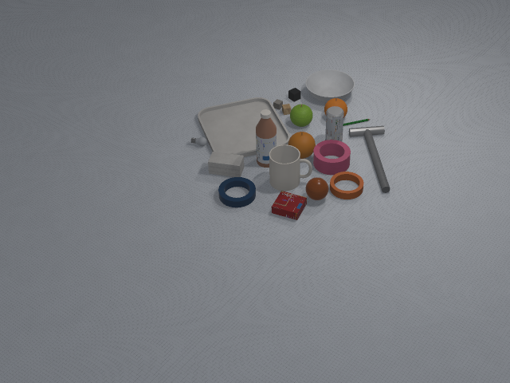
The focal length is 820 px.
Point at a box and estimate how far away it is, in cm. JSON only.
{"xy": [288, 205], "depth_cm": 233.1}
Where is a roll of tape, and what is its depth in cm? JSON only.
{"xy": [347, 193], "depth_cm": 236.9}
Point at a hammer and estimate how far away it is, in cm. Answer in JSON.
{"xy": [373, 152], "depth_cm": 250.8}
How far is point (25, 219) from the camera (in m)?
2.355
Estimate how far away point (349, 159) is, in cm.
247.3
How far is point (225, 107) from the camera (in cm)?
273.8
